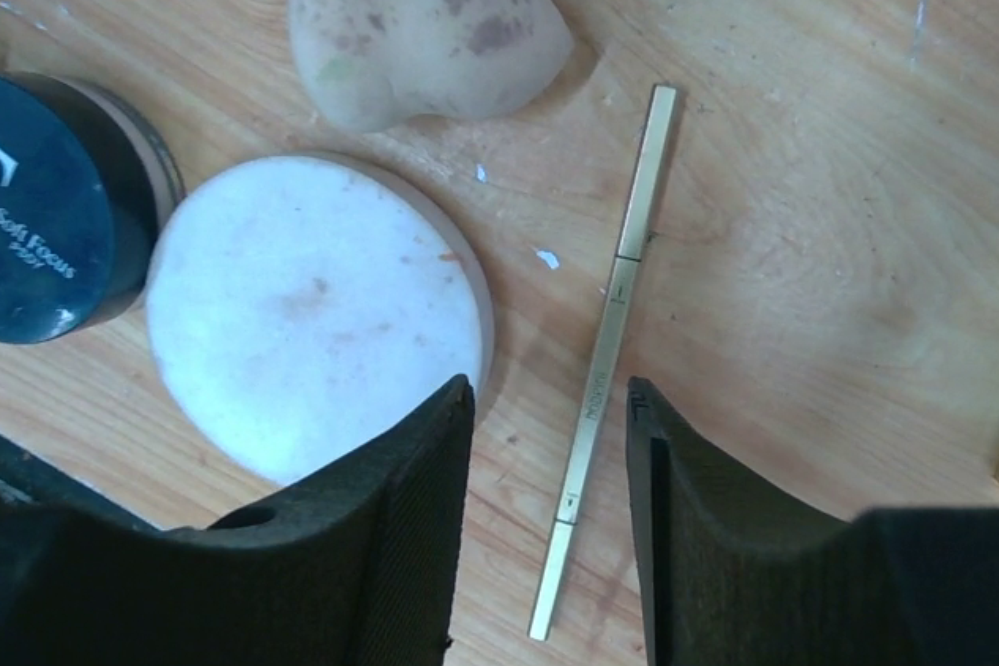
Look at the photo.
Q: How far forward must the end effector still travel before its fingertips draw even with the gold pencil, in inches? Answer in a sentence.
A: The forward offset of the gold pencil from the gripper's fingertips along the gripper's pointing direction is 0.8 inches.
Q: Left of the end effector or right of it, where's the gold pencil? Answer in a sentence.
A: In the photo, the gold pencil is found to the right of the gripper.
